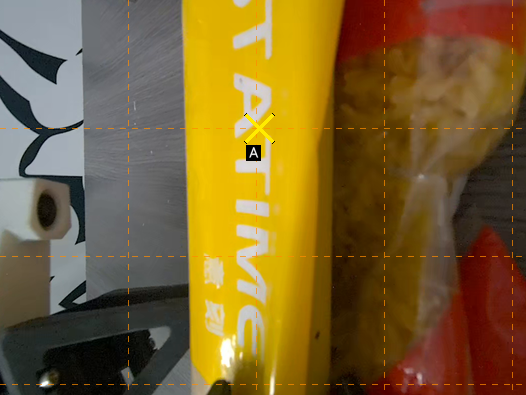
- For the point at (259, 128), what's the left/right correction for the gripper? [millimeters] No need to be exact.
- For the point at (259, 128): 9mm left.
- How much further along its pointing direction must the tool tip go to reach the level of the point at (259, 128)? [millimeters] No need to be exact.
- About 19mm along the axis.
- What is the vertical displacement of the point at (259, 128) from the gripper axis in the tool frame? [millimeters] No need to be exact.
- I'd say 65mm up.
